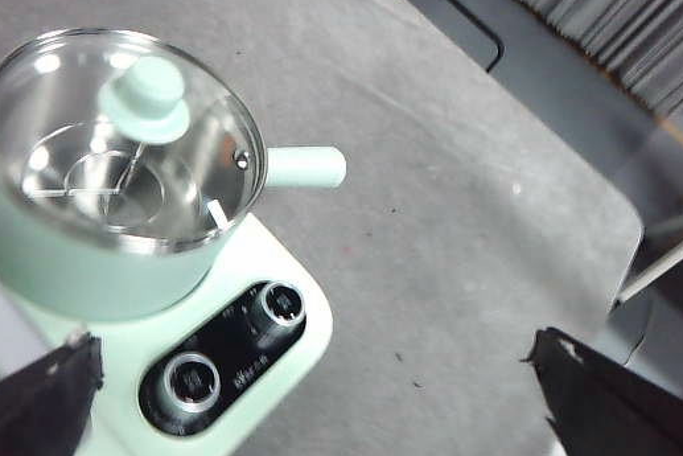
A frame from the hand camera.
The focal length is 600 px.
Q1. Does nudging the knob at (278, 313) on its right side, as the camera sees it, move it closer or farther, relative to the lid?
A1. Closer

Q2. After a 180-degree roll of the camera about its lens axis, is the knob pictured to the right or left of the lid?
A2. Left

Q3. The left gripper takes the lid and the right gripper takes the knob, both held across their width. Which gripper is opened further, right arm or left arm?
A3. Left arm

